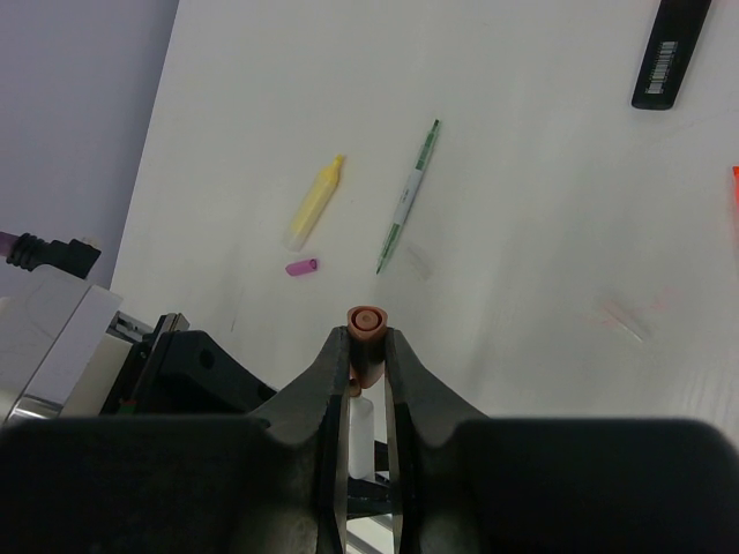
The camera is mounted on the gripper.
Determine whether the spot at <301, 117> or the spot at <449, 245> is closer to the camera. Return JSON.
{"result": "spot at <449, 245>"}
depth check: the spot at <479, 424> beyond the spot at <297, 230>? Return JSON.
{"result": false}
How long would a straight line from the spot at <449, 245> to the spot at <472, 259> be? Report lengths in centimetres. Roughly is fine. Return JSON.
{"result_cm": 2}
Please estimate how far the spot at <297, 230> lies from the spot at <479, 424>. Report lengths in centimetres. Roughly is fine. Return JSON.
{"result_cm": 41}
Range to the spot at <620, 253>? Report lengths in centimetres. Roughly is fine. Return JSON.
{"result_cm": 29}
